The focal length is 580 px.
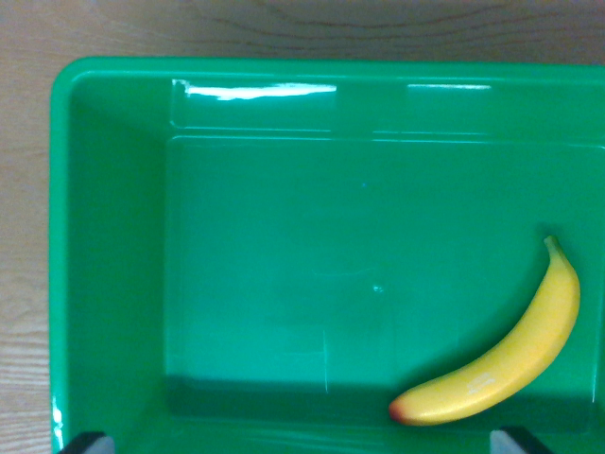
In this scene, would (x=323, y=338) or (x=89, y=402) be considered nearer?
(x=89, y=402)

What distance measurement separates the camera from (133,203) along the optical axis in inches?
15.92

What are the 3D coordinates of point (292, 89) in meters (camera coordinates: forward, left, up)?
(0.336, 0.008, 0.084)

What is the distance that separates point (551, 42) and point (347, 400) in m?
0.317

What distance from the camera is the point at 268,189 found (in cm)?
45.4

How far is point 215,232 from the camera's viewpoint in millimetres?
458

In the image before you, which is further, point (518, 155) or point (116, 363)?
point (518, 155)

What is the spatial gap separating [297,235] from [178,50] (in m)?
0.170

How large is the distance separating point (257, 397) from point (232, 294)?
0.282 feet

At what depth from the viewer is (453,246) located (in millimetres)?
452

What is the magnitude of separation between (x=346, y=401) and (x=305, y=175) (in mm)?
184

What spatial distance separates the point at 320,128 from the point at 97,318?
20.7 cm

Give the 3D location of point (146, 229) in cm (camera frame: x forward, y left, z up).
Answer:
(42.6, 11.8, 0.3)

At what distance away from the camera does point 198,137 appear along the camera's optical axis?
0.451 metres

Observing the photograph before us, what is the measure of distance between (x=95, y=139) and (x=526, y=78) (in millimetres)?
251

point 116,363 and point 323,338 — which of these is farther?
point 323,338

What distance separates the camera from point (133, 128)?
39.7 cm

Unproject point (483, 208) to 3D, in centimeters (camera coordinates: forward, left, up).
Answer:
(44.9, -13.7, 1.9)

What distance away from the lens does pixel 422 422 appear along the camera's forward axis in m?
0.435

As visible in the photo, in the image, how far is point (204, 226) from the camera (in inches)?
18.00

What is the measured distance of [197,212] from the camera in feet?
1.497
